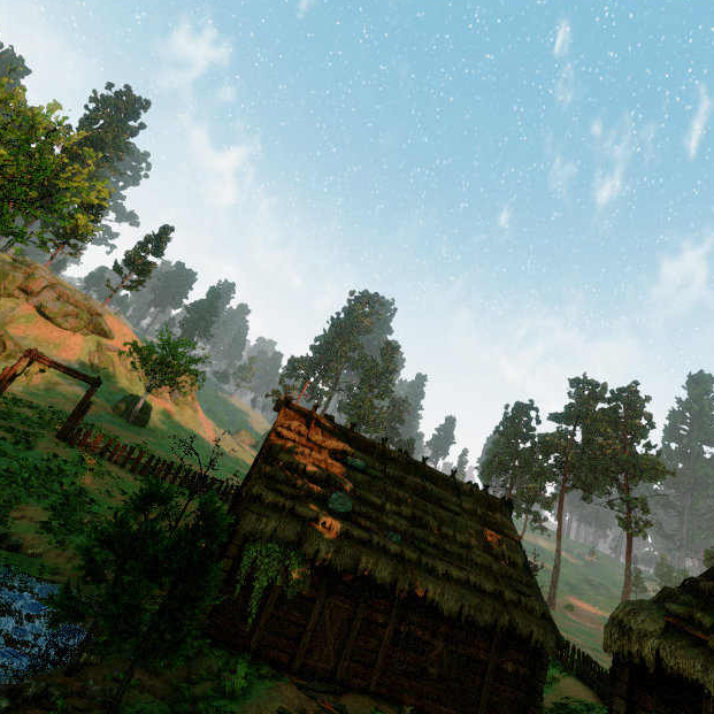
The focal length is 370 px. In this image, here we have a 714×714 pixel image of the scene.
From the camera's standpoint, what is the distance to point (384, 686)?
11592 millimetres

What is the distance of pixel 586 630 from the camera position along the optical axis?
41717 millimetres

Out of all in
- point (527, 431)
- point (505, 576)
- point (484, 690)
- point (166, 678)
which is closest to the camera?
point (166, 678)

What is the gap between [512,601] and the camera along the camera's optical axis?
13.6m

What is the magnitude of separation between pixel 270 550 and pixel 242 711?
156 inches

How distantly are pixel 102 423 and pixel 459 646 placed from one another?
110 ft

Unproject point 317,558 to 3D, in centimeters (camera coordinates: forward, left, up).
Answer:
(1156, 121, -632)

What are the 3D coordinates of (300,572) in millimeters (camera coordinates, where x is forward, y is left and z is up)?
(11676, 1767, -6817)

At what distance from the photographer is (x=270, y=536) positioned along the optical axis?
1164 centimetres

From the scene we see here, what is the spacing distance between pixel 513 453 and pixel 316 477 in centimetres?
5777

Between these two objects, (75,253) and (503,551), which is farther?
(75,253)

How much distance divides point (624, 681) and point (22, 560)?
17281mm

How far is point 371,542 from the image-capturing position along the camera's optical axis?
12.6 metres

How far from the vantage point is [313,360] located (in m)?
68.7

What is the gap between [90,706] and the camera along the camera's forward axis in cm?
639

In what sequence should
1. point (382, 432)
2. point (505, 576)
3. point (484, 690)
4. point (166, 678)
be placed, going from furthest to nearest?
point (382, 432) → point (505, 576) → point (484, 690) → point (166, 678)

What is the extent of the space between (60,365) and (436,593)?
73.8ft

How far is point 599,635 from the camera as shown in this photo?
138 ft

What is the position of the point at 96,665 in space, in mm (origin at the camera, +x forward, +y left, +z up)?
(7868, 5510, -6530)

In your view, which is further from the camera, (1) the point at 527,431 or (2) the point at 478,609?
(1) the point at 527,431

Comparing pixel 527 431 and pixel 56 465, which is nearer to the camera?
pixel 56 465

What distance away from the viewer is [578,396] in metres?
62.4

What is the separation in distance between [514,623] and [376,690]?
16.7 ft
